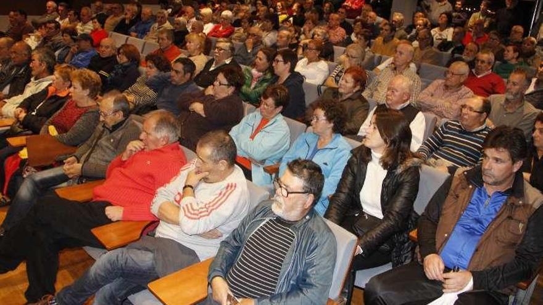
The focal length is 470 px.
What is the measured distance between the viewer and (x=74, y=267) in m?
2.98

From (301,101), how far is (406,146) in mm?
1854

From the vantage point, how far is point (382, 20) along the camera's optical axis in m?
7.87

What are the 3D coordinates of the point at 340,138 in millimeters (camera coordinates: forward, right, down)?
(2918, 428, -84)

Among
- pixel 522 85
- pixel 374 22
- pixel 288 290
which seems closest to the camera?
pixel 288 290

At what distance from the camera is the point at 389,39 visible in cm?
690

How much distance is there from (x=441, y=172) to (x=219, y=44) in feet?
10.5

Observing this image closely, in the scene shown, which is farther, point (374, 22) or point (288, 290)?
point (374, 22)

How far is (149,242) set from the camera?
7.37ft

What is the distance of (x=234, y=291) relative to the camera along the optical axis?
202 cm

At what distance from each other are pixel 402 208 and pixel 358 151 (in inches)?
16.1

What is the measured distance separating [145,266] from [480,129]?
2.23 m

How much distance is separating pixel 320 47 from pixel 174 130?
9.35ft

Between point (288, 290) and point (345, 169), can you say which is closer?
point (288, 290)

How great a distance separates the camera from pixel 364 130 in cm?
362

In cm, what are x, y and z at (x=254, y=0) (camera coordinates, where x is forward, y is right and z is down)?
(1071, -38, -344)

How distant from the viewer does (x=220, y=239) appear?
7.55 ft

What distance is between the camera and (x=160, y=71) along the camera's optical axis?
4445 millimetres

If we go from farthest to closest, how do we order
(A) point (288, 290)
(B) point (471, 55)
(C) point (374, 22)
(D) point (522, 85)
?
1. (C) point (374, 22)
2. (B) point (471, 55)
3. (D) point (522, 85)
4. (A) point (288, 290)

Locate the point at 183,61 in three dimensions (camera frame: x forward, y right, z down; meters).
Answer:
(4.14, -0.77, -0.80)

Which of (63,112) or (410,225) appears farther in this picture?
(63,112)

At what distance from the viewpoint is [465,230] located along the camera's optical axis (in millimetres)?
2270

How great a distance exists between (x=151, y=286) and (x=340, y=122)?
1.54m
